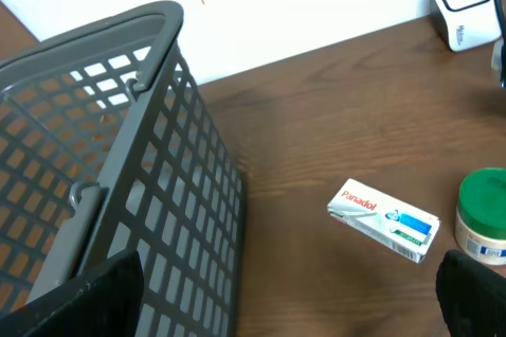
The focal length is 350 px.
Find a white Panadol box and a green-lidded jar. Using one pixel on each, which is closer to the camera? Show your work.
White Panadol box: pixel (380, 215), depth ≈ 39.5 cm
Green-lidded jar: pixel (498, 204), depth ≈ 30.7 cm
Depths: 30.7 < 39.5
Closer to the camera: green-lidded jar
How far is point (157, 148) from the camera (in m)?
0.27
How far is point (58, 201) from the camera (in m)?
0.45
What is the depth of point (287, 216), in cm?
46.6
